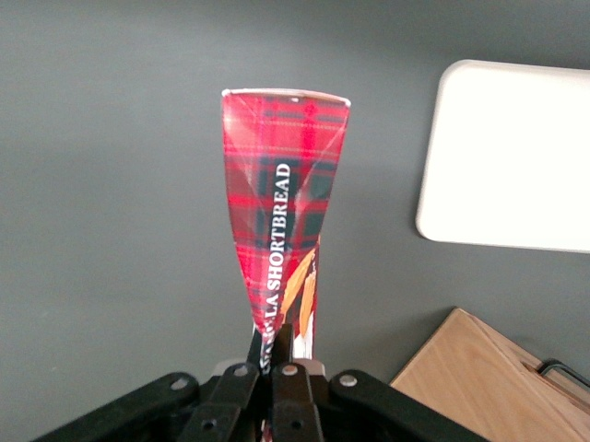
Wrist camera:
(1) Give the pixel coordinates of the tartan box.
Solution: (281,212)
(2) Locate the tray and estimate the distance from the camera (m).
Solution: (515,157), 0.531 metres
